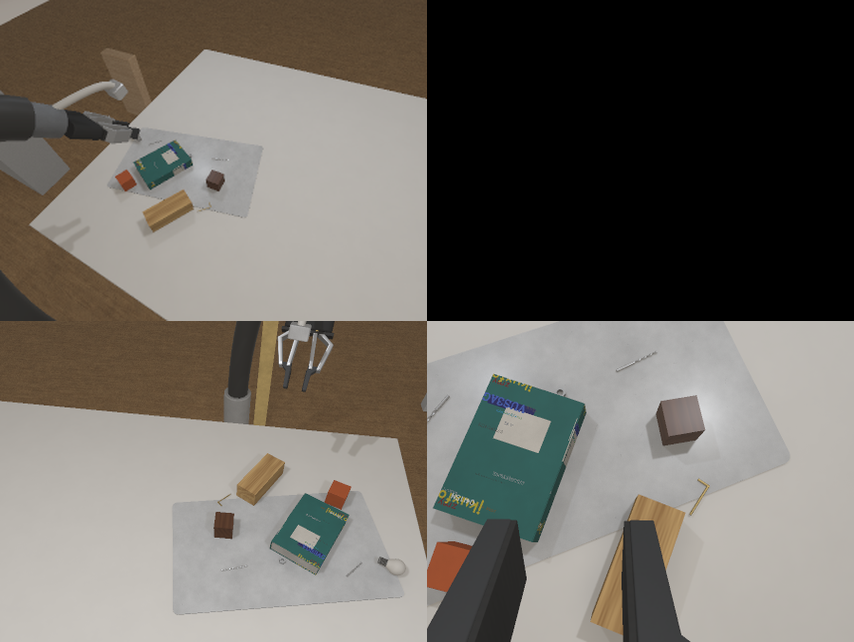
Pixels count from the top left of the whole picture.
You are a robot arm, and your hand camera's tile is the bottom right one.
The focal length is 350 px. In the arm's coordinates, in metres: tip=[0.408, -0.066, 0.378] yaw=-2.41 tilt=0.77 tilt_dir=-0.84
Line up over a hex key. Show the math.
Hex key: at (700, 497)
Where the gripper would land if lowered straight down: (599, 540)
Gap right in the image ≈ 0.125 m
Gap up in the image ≈ 0.053 m
Image right, in the arm's axes = (cos(yaw), sin(yaw)) = (cos(-2.41), sin(-2.41)) = (-0.744, -0.668)
Image up, in the arm's axes = (-sin(yaw), cos(yaw)) = (0.668, -0.744)
Move = gap right × image right + gap up × image up = 0.125 × (-0.744, -0.668) + 0.053 × (0.668, -0.744) = (-0.058, -0.123) m
New position = tip + move = (0.408, -0.066) + (-0.058, -0.123) = (0.350, -0.189) m
Distance to move = √((-0.058)² + (-0.123)²) = 0.136 m
Lined up before moving (within 0.02 m)? 0.136 ≥ 0.02, so no
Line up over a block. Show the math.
Block: at (612, 586)
Where the gripper would land if lowered straight down: (599, 540)
Gap right in the image ≈ 0.016 m
Gap up in the image ≈ -0.047 m
Image right, in the arm's axes = (cos(yaw), sin(yaw)) = (cos(-2.41), sin(-2.41)) = (-0.744, -0.668)
Image up, in the arm's axes = (-sin(yaw), cos(yaw)) = (0.668, -0.744)
Move = gap right × image right + gap up × image up = 0.016 × (-0.744, -0.668) + (-0.047) × (0.668, -0.744) = (-0.043, 0.024) m
New position = tip + move = (0.408, -0.066) + (-0.043, 0.024) = (0.365, -0.042) m
Distance to move = √((-0.043)² + 0.024²) = 0.049 m
Lined up before moving (within 0.02 m)? 0.049 ≥ 0.02, so no
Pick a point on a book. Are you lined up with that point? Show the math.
Book: at (512, 457)
Where the gripper would land if lowered straight down: (599, 540)
Gap right in the image ≈ -0.101 m
Gap up in the image ≈ 0.094 m
Image right, in the arm's axes = (cos(yaw), sin(yaw)) = (cos(-2.41), sin(-2.41)) = (-0.744, -0.668)
Image up, in the arm's axes = (-sin(yaw), cos(yaw)) = (0.668, -0.744)
Move = gap right × image right + gap up × image up = -0.101 × (-0.744, -0.668) + 0.094 × (0.668, -0.744) = (0.138, -0.002) m
New position = tip + move = (0.408, -0.066) + (0.138, -0.002) = (0.546, -0.068) m
Distance to move = √(0.138² + (-0.002)²) = 0.138 m
Lined up (within 0.02 m)? 0.138 ≥ 0.02, so no
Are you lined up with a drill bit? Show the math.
Drill bit: at (634, 362)
Where the gripper would land if lowered straight down: (599, 540)
Gap right in the image ≈ 0.042 m
Gap up in the image ≈ 0.234 m
Image right, in the arm's axes = (cos(yaw), sin(yaw)) = (cos(-2.41), sin(-2.41)) = (-0.744, -0.668)
Image up, in the arm's axes = (-sin(yaw), cos(yaw)) = (0.668, -0.744)
Move = gap right × image right + gap up × image up = 0.042 × (-0.744, -0.668) + 0.234 × (0.668, -0.744) = (0.125, -0.202) m
New position = tip + move = (0.408, -0.066) + (0.125, -0.202) = (0.533, -0.268) m
Distance to move = √(0.125² + (-0.202)²) = 0.238 m
Lined up (within 0.02 m)? 0.238 ≥ 0.02, so no
